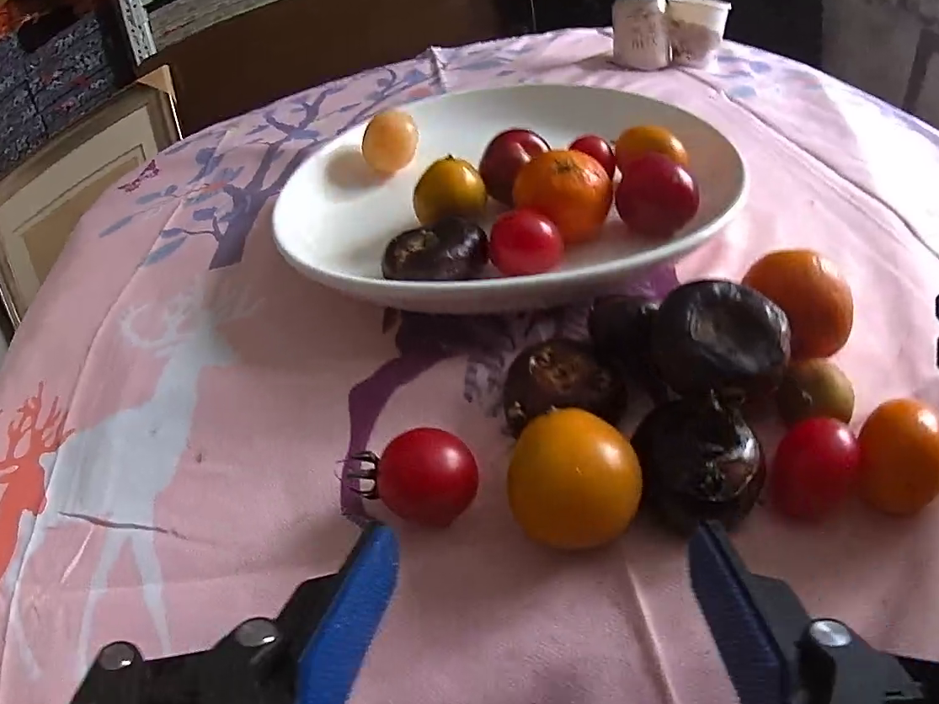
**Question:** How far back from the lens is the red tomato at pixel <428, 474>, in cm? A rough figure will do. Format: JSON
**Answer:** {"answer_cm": 14}

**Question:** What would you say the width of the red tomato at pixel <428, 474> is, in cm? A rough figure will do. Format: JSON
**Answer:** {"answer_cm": 3}

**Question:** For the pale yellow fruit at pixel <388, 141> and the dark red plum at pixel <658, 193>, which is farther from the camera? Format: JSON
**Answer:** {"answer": "pale yellow fruit"}

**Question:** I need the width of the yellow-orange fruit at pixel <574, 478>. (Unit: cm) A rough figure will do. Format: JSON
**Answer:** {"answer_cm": 4}

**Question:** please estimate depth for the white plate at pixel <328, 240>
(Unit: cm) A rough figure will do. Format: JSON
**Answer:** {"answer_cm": 24}

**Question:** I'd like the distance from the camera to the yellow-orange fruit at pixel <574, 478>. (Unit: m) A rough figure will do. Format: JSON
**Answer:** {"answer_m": 0.13}

